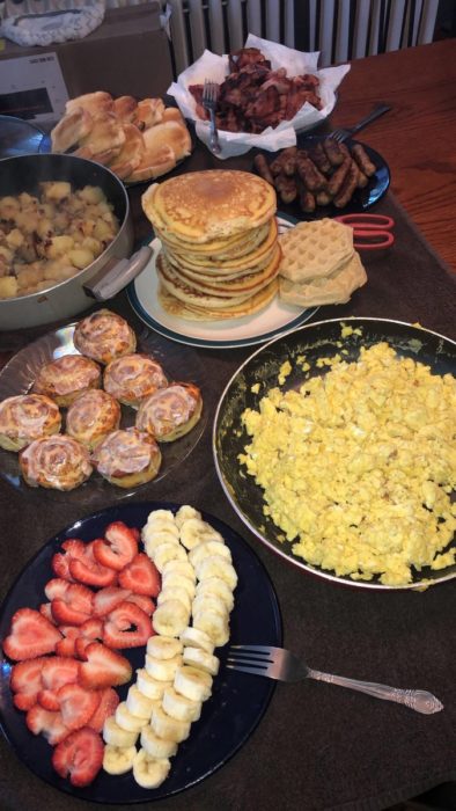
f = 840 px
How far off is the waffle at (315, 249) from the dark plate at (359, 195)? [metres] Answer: Approximately 0.175 metres
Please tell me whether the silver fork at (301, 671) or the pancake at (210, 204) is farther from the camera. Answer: The pancake
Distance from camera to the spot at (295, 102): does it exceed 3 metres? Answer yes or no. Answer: No
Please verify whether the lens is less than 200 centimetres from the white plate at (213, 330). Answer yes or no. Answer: Yes
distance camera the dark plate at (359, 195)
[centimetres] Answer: Approximately 118.8 centimetres
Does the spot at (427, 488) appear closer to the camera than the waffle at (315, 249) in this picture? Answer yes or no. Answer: Yes
